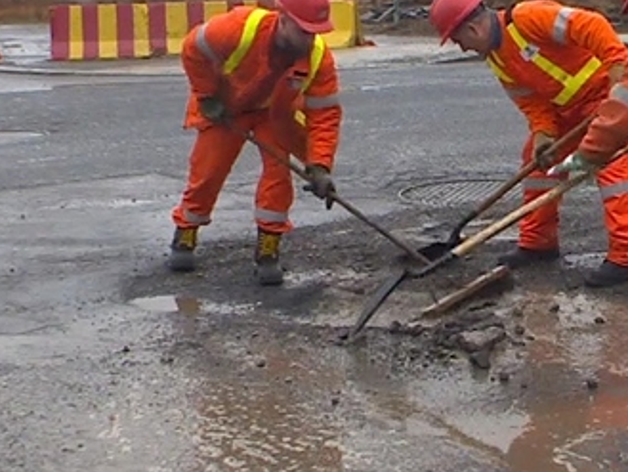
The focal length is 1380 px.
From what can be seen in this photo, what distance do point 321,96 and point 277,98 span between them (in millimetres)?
256

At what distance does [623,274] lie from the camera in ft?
19.6

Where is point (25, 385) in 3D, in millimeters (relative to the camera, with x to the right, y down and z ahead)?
(-967, 500, 4755)

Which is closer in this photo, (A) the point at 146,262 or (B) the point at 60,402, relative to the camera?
(B) the point at 60,402

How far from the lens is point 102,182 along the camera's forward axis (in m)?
8.71

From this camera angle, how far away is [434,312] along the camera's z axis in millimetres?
5397

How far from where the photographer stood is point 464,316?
17.7 ft

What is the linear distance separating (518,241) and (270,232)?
1.23m

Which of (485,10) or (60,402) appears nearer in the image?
(60,402)

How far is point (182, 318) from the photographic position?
5.58m

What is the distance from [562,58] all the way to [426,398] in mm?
2293

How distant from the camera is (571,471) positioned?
12.7ft

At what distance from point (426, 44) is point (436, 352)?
17287mm

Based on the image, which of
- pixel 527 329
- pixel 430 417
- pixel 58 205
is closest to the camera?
pixel 430 417

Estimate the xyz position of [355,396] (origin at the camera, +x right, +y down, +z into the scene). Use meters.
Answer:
(0.14, 0.53, 4.57)

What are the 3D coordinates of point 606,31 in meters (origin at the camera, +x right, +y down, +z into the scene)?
(1.31, -0.91, 6.11)

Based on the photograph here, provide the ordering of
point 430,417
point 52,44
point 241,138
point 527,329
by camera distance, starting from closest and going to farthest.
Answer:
1. point 430,417
2. point 527,329
3. point 241,138
4. point 52,44

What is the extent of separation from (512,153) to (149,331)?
477 centimetres

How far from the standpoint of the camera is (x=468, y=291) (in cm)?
554

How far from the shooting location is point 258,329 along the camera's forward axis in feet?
17.6

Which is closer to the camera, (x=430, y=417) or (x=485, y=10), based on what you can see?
(x=430, y=417)

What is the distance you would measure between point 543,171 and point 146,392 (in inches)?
96.7

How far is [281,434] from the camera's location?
167 inches
